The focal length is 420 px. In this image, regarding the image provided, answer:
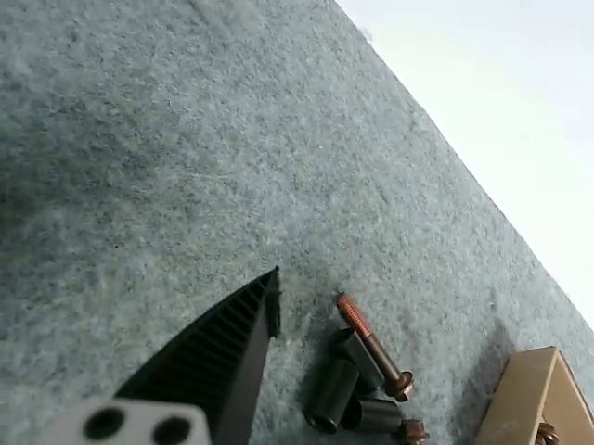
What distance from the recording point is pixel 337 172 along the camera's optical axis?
0.31 meters

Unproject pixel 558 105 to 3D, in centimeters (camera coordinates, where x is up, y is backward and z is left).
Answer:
(11.6, -41.0, -25.4)

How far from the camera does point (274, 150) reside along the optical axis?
0.27 meters

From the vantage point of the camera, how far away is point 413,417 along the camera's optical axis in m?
0.27

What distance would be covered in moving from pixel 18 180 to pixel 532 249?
0.56 meters

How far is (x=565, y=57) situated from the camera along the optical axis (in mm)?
379

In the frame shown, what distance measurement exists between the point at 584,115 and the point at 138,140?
420 mm

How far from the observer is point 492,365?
1.206 feet

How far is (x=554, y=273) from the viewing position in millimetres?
558

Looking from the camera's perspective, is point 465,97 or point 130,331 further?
point 465,97

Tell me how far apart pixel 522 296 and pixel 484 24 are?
0.29 meters

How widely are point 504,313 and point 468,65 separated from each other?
24.9 cm

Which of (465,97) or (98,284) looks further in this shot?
(465,97)

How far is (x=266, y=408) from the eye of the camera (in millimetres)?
198

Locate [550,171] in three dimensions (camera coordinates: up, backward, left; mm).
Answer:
(57, -459, -277)

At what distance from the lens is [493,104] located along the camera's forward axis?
42.5cm

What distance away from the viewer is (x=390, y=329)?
0.935 feet

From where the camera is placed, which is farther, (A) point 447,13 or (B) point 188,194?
(A) point 447,13

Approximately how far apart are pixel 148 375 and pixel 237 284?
119 mm

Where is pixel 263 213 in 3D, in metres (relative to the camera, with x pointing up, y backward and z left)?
(0.006, -0.240, 0.020)

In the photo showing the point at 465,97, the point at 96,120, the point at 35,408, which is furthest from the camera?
the point at 465,97

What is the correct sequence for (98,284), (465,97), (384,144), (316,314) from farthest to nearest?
(465,97) > (384,144) > (316,314) > (98,284)

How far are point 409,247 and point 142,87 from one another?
23.1 centimetres
